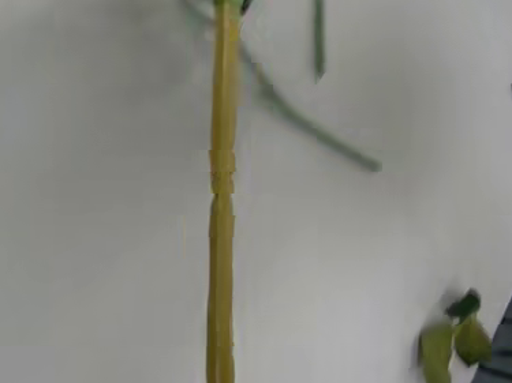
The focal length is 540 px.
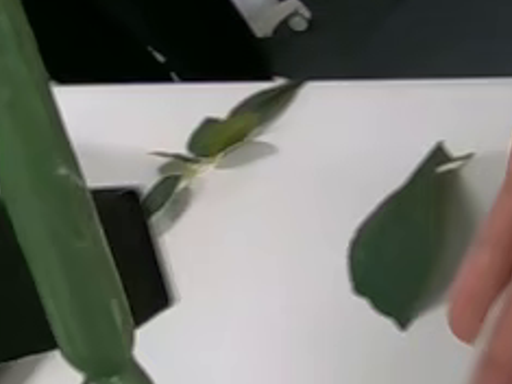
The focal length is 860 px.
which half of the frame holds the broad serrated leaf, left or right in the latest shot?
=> right
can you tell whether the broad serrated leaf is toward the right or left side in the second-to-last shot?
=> right
